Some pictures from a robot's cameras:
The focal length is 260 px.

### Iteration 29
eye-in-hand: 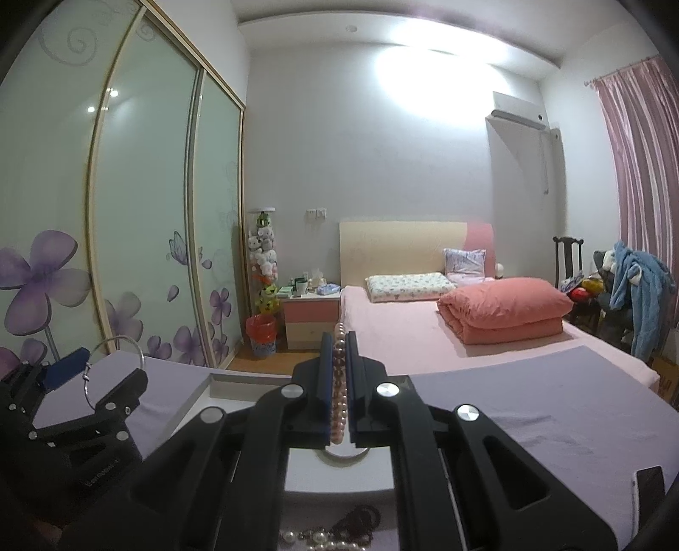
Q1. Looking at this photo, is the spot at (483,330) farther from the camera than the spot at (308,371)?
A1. Yes.


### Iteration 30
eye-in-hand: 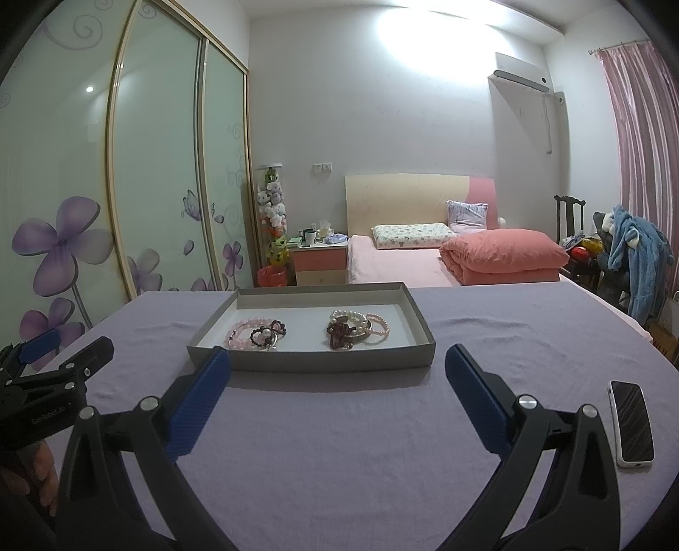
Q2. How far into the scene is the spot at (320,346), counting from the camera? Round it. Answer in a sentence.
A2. The camera sees the spot at (320,346) at a depth of 0.4 m.

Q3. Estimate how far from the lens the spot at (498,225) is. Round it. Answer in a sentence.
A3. From the look of it, the spot at (498,225) is 2.1 m from the camera.

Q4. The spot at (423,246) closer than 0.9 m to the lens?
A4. No.

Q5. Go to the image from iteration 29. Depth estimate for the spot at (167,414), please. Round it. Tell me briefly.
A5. The spot at (167,414) is at a depth of 0.3 m.

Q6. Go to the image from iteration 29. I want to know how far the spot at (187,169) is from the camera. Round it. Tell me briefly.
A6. The spot at (187,169) is at a depth of 1.3 m.

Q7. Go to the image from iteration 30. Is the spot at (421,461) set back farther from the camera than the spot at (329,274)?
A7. No.

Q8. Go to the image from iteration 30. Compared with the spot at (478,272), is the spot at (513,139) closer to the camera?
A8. No.

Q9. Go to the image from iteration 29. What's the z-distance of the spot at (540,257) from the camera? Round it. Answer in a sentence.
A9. The estimated depth of the spot at (540,257) from the camera is 2.2 m.

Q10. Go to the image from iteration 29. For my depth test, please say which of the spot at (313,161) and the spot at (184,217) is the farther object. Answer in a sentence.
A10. Of the pair the spot at (313,161) and the spot at (184,217), the one farther out is the spot at (313,161).

